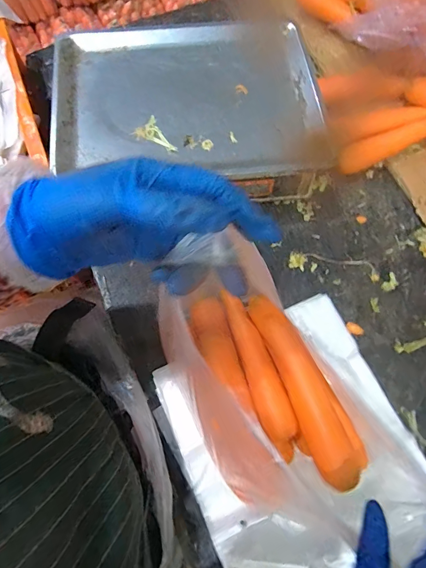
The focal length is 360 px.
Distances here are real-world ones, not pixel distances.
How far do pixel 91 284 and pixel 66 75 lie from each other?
1.179ft

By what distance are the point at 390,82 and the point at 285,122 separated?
215mm

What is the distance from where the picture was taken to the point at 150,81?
43.3cm

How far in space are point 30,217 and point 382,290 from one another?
1.461ft

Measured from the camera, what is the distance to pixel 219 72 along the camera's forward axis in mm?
449

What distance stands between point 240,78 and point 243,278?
0.358m

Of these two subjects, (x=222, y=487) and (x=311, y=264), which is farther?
(x=311, y=264)

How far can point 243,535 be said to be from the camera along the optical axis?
0.412m

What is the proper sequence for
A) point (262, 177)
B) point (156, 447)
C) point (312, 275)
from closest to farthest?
1. point (156, 447)
2. point (262, 177)
3. point (312, 275)

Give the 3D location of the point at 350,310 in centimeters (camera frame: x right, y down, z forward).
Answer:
(17.0, 2.6, 48.9)

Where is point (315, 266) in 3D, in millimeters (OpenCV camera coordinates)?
(131, -29, 495)

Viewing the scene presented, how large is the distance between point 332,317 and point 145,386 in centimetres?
23.8

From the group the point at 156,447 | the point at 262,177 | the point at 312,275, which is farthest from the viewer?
the point at 312,275

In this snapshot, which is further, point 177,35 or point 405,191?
point 405,191

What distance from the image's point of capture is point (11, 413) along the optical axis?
209 mm

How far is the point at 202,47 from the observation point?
450 millimetres

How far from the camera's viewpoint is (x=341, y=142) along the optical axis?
1.593ft

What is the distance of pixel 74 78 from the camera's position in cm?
41.8

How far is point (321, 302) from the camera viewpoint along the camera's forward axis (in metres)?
0.475

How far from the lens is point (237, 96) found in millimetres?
439

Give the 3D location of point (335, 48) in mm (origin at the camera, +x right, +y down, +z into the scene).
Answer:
(197, -381, 548)

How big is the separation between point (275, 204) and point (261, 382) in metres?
0.242
